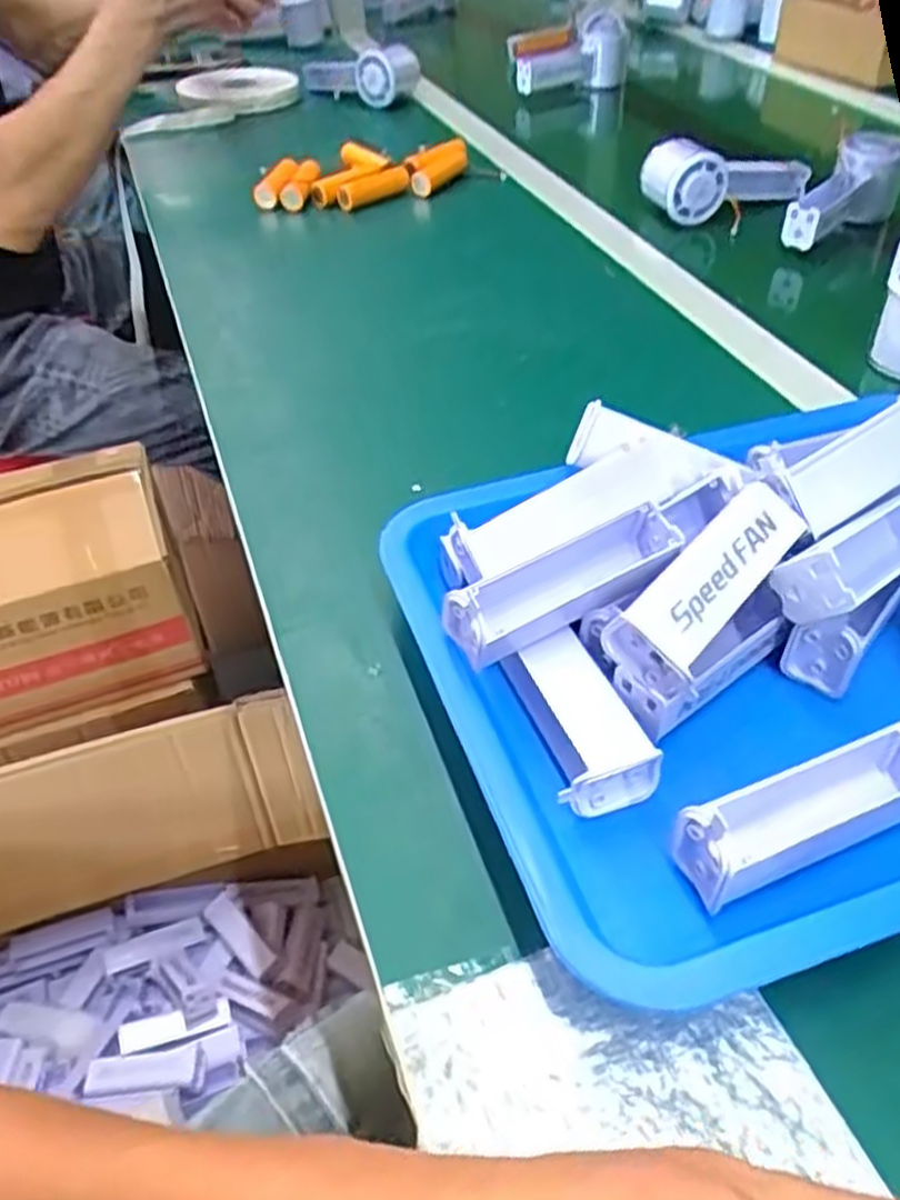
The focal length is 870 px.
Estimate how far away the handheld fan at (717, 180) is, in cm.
82.3
